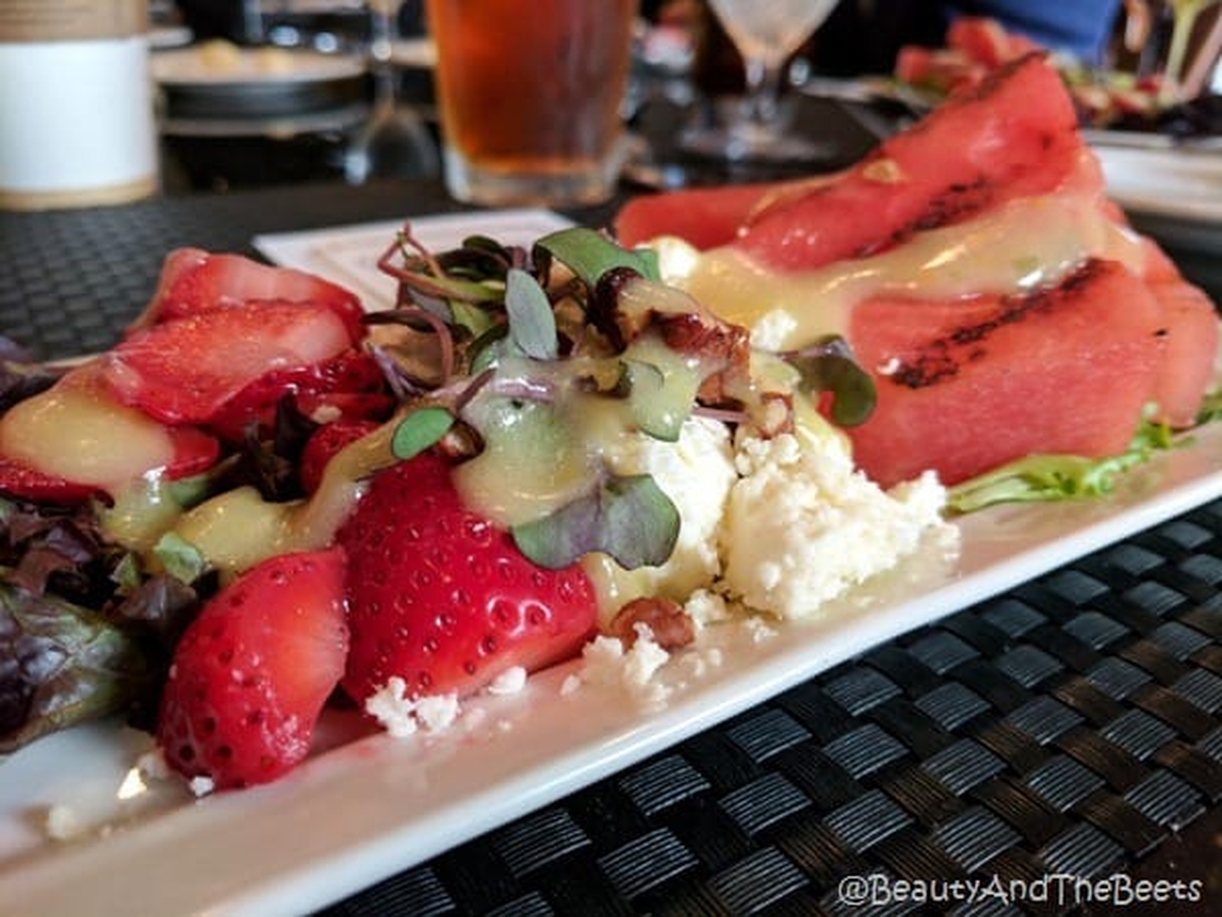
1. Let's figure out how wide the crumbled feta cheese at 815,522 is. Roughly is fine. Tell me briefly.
About 3 centimeters.
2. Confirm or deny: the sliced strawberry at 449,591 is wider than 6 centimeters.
No
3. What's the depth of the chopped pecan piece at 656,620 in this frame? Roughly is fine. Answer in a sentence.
It's 26 centimeters away.
